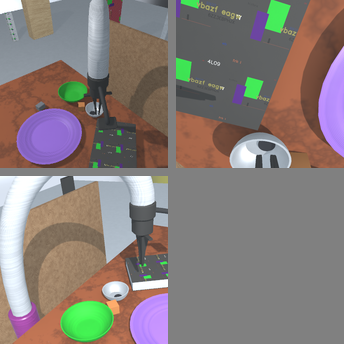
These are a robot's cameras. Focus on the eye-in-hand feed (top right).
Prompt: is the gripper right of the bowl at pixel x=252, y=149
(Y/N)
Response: Y

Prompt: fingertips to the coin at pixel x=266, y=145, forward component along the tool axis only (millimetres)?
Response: 92 millimetres

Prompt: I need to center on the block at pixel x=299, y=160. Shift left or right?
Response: Right

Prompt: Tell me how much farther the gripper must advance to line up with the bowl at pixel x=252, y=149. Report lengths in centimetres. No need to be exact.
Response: 10 centimetres

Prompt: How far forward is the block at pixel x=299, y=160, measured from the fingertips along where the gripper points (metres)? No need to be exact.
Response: 0.08 metres

